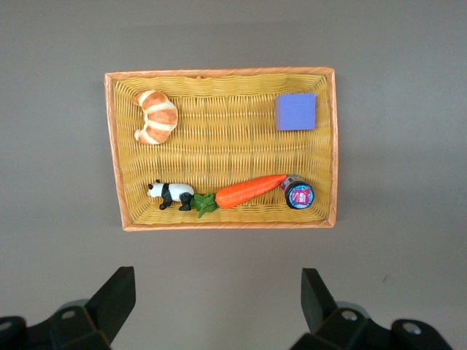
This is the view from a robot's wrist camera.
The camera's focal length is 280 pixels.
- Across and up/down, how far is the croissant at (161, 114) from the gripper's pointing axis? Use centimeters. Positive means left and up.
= [+12, +14]
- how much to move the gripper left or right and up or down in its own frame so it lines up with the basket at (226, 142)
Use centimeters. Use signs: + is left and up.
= [+1, +10]
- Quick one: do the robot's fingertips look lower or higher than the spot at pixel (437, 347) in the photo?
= higher
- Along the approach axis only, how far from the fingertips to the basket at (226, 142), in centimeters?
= 40
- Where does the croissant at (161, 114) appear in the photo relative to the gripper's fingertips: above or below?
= above
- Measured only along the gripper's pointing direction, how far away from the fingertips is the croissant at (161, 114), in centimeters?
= 35
